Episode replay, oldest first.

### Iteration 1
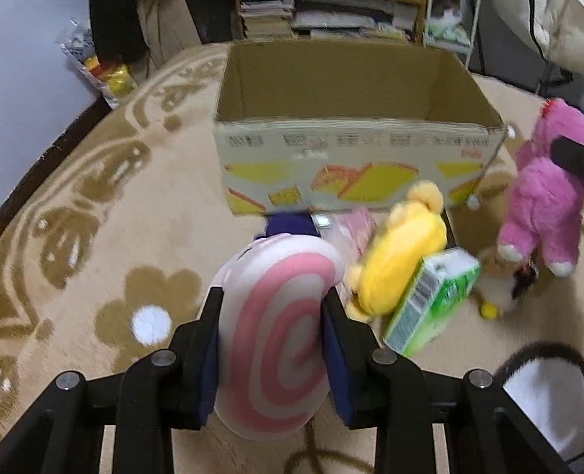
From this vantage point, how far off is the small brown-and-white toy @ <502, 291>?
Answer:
About 23.3 cm from the camera.
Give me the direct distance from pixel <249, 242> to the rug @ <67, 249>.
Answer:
Close to 20.3 cm.
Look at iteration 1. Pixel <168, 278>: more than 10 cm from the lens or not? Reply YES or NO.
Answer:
YES
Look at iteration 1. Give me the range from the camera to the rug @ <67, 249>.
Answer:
Around 29.0 cm.

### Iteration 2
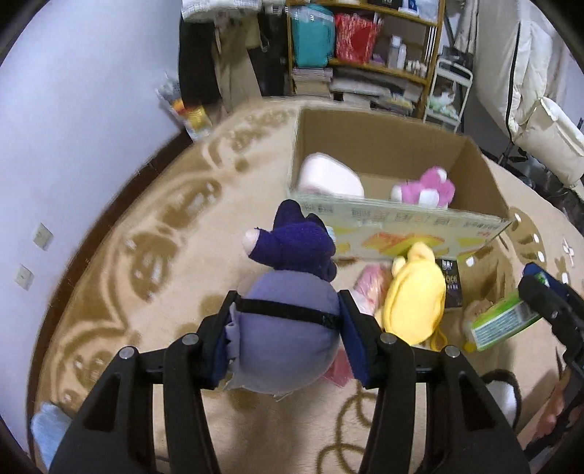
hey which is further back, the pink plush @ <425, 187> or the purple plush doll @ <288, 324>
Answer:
My answer is the pink plush.
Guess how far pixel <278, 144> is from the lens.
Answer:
Approximately 37.4 cm.
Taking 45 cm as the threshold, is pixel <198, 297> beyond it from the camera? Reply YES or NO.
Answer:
NO
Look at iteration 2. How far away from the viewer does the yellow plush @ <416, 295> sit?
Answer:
It's roughly 17.8 cm from the lens.
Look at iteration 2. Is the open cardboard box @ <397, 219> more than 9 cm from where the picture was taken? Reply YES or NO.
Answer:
YES
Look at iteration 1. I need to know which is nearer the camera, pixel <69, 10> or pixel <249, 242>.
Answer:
Should be pixel <249, 242>.
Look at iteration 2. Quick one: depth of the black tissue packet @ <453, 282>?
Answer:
Approximately 21.2 cm.
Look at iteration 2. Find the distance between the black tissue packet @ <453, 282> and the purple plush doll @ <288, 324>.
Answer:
Just about 23.1 cm.
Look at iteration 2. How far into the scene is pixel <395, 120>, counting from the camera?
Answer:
Estimated at 22.7 cm.
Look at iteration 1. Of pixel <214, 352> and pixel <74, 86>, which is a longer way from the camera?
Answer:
Pixel <74, 86> is deeper.
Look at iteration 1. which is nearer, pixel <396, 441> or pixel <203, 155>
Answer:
Pixel <396, 441> is the nearer one.
